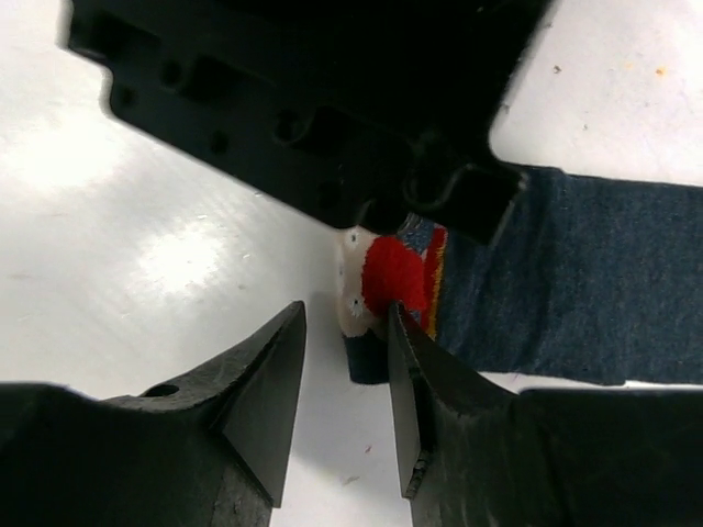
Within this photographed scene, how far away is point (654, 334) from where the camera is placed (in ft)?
0.568

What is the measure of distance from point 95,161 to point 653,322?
0.221 m

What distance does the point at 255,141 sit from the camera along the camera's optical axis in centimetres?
6.4

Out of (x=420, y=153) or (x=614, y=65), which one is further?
(x=614, y=65)

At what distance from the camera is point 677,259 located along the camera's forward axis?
17.1 centimetres

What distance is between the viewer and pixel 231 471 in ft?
0.228

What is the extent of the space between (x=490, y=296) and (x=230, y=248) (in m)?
0.098

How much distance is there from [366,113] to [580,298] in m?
0.144

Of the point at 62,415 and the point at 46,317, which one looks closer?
the point at 62,415

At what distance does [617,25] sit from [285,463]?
7.68 inches

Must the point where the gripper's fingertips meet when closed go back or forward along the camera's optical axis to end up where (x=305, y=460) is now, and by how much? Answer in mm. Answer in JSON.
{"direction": "forward", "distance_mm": 20}

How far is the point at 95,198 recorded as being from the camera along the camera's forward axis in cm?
15.2

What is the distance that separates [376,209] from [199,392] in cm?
4.4

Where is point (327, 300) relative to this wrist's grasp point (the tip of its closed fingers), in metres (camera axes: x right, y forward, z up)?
(-0.007, 0.015, 0.004)

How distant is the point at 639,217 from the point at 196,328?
0.177 meters

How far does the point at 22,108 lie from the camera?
14.7 centimetres

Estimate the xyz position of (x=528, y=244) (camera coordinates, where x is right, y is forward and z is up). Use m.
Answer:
(0.062, 0.160, 0.006)

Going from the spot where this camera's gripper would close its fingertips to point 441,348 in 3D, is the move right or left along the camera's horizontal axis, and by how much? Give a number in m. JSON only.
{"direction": "right", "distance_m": 0.024}

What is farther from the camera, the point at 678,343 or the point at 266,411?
the point at 678,343

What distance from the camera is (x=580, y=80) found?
16.6 centimetres

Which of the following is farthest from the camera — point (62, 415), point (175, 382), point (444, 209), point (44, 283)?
point (44, 283)

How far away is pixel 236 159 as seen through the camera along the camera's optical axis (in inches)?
2.60

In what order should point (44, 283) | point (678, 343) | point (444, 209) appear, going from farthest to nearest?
point (678, 343), point (44, 283), point (444, 209)

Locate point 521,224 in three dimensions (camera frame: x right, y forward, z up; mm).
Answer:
(59, 158, 14)

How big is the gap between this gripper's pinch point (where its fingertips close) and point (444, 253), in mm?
42

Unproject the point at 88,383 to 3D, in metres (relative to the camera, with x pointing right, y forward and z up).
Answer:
(-0.100, 0.158, -0.045)

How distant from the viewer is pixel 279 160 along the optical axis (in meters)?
0.063
